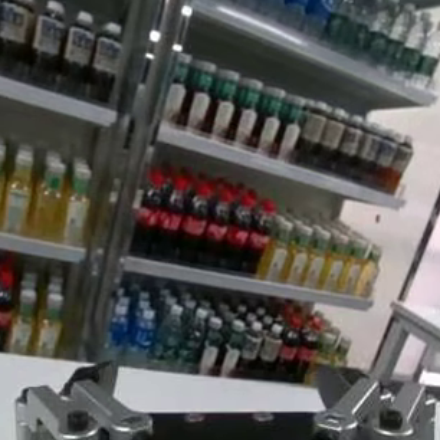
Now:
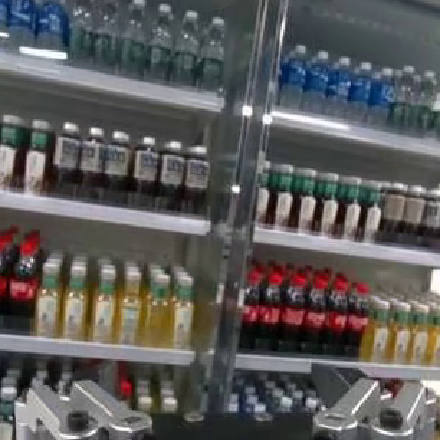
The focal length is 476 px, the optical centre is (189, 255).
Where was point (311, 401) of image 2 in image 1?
[201, 312]
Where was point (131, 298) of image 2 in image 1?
[20, 184]
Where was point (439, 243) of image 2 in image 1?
[351, 172]
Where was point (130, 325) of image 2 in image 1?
[16, 213]
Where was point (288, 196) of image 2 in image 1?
[205, 97]
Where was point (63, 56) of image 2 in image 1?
out of view
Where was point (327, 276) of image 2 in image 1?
[236, 190]
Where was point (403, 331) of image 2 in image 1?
[301, 254]
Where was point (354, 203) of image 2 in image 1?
[274, 116]
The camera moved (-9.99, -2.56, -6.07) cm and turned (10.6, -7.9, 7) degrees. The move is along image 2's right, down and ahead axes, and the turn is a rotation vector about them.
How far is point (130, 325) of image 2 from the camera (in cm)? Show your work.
Match in image 1: (16, 213)
Lens distortion: small
Corrected for the turn = (16, 213) rotated by (-10.6, 7.9, -7) degrees = (88, 318)
Parallax in x = 88 - 130 = -42 px
Pixels from centre = 88 - 189 = -101 px
Depth = (focal length * move right - pixels from centre * move ahead) / parallax = (476 * (-9.99) - (-101) * (-6.07)) / (-42) = (-4755.24 - 613.07) / (-42) = -5368.31 / (-42) = 127.8 cm
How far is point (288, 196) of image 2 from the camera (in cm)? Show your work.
Match in image 1: (205, 97)
Lens distortion: small
Corrected for the turn = (205, 97) rotated by (-10.6, 7.9, -7) degrees = (256, 184)
Parallax in x = 256 - 288 = -32 px
Pixels from centre = 256 - 189 = 67 px
Depth = (focal length * move right - pixels from centre * move ahead) / parallax = (476 * (-9.99) - 67 * (-6.07)) / (-32) = (-4755.24 - (-406.69)) / (-32) = -4348.55 / (-32) = 135.9 cm
